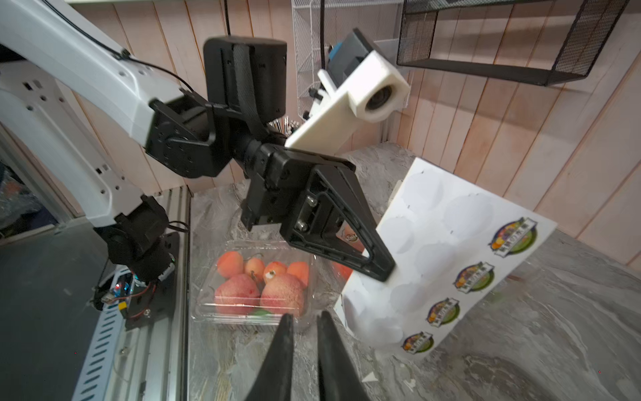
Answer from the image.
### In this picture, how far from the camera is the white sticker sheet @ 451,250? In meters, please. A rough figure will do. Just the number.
0.12

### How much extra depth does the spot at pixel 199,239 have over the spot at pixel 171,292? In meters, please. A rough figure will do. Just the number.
0.11

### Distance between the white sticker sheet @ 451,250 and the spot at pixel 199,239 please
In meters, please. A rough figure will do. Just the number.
0.51

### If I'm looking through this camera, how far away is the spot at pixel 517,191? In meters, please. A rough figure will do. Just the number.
0.52

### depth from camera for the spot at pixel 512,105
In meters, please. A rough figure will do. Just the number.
0.50

